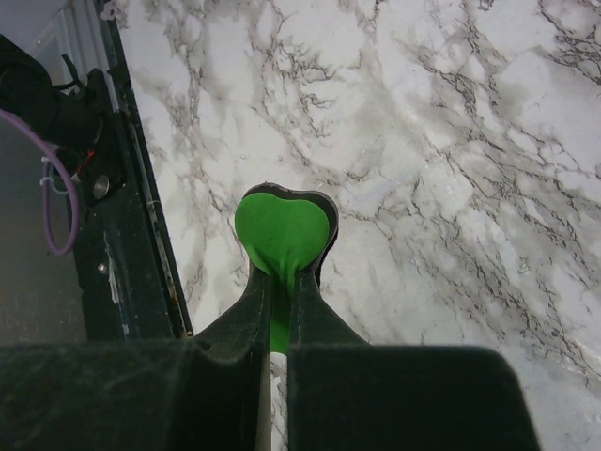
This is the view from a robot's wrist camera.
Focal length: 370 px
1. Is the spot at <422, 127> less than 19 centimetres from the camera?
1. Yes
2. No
2.
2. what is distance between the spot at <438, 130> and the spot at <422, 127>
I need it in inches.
0.5 inches
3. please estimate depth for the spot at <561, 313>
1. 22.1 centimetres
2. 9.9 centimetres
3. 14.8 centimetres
1.
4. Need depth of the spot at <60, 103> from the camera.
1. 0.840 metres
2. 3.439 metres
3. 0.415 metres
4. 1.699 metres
3.
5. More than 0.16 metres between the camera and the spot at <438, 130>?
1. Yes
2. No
1.
